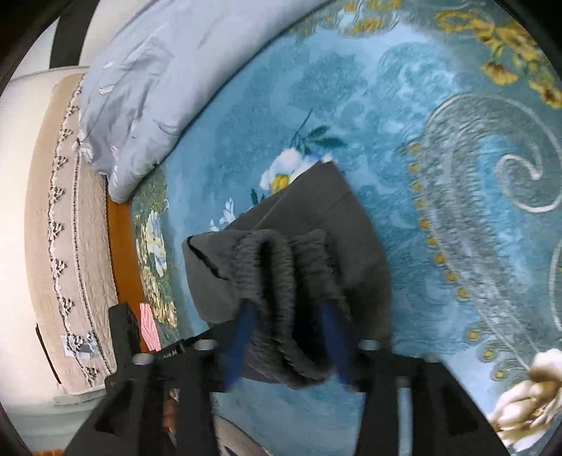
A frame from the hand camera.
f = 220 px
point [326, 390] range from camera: 22 cm
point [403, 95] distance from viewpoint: 13 cm
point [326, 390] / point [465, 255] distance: 22 cm
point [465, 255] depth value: 12 cm
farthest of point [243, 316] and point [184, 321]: Point [184, 321]
